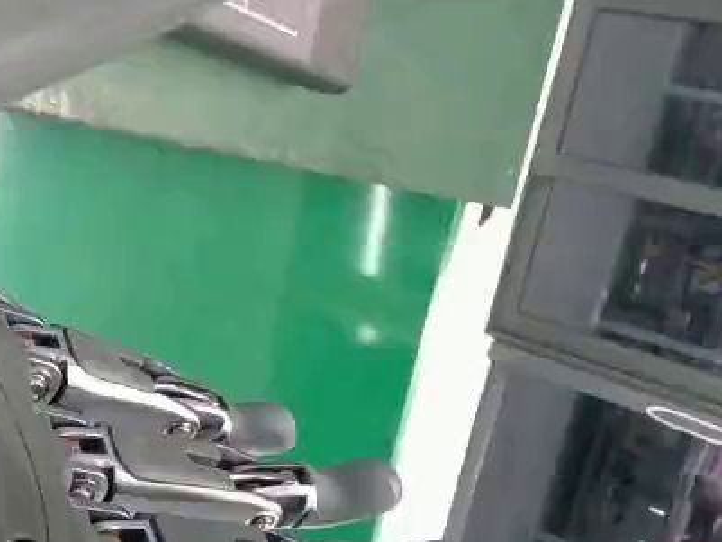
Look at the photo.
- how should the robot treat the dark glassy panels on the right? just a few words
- avoid bumping or scratching them
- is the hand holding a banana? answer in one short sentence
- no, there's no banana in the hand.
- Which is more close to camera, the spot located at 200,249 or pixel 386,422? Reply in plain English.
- I'd say the spot located at 200,249.
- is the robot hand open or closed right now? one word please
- open
